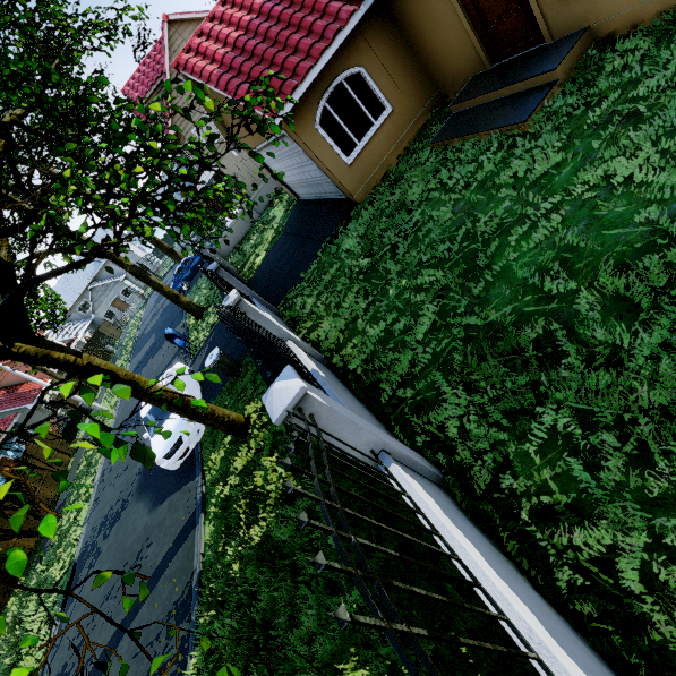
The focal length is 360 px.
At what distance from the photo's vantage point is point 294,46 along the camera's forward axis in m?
8.97

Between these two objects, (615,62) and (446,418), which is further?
(615,62)

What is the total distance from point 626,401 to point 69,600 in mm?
15291

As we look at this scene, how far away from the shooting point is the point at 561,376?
12.7 ft

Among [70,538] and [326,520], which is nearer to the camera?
[326,520]

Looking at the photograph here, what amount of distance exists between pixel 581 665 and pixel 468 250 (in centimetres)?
567

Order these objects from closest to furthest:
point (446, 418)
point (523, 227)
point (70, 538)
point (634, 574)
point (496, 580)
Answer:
1. point (496, 580)
2. point (634, 574)
3. point (446, 418)
4. point (523, 227)
5. point (70, 538)

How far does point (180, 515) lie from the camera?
29.3 feet

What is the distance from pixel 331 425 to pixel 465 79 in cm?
1035

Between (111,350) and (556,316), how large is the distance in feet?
142

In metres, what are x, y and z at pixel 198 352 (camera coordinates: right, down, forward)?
(-6.09, 0.66, 15.75)

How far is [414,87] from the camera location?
33.9ft

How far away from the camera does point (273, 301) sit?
40.0ft

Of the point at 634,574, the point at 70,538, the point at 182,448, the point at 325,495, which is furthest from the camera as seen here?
the point at 70,538

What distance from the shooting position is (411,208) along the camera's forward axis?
344 inches

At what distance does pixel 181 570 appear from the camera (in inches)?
300

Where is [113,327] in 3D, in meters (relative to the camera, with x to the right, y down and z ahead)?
(-27.98, -1.22, 44.93)

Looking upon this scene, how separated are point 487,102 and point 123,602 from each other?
10500mm

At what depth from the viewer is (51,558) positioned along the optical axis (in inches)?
556

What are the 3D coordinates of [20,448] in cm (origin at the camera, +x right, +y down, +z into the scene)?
(-2371, 832, 2678)

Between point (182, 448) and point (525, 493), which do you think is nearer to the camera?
point (525, 493)

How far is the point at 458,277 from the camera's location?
6.48 meters

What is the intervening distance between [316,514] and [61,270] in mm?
4992
